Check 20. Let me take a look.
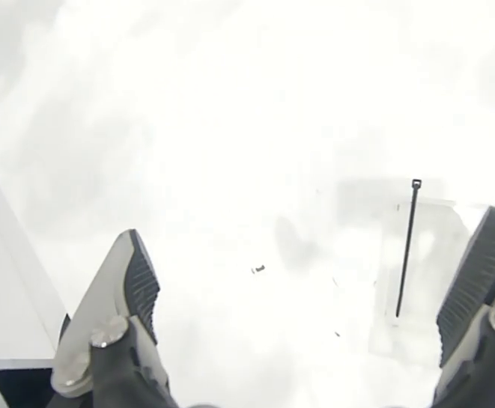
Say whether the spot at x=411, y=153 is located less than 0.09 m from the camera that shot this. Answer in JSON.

{"result": false}

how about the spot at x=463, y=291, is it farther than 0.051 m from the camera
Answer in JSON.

{"result": true}

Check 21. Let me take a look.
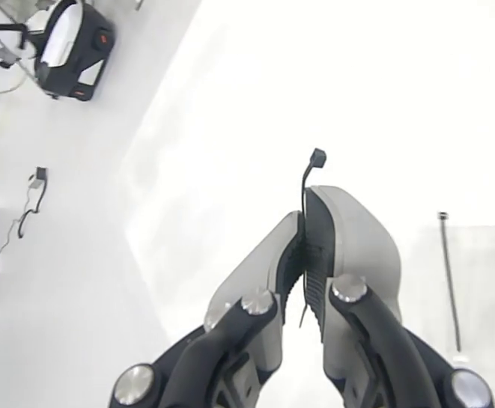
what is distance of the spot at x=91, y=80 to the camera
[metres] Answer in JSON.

{"result_m": 2.863}

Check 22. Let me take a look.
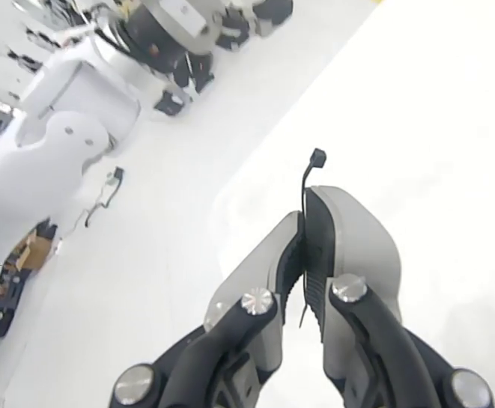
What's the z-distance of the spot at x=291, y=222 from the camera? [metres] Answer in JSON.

{"result_m": 0.119}

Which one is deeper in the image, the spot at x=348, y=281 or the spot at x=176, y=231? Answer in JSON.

{"result": "spot at x=176, y=231"}

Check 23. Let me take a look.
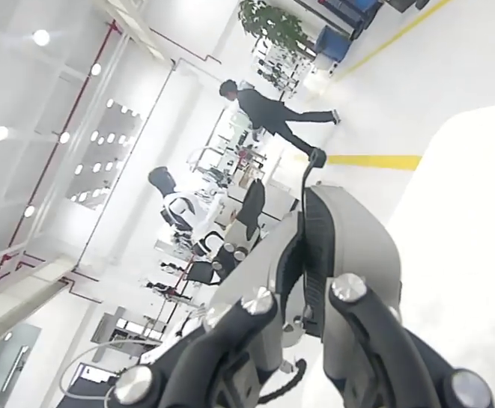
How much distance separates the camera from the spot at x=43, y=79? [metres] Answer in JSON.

{"result_m": 6.329}

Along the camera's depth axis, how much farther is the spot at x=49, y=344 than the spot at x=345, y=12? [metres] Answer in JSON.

{"result_m": 2.585}

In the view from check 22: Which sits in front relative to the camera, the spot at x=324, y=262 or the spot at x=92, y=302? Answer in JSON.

{"result": "spot at x=324, y=262"}

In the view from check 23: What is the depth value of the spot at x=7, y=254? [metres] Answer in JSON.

{"result_m": 7.082}

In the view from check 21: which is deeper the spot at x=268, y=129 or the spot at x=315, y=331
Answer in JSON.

{"result": "spot at x=268, y=129"}

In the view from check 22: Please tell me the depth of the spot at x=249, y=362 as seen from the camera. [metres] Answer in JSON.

{"result_m": 0.082}

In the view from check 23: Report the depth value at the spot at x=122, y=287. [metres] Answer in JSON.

{"result_m": 7.438}

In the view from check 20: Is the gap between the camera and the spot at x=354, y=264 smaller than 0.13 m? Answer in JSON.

{"result": false}

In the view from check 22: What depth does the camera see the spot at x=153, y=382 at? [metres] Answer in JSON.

{"result_m": 0.072}

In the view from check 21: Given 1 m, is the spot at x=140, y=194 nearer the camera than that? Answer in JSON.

{"result": true}

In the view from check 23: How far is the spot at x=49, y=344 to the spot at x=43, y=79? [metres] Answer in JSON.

{"result_m": 4.882}

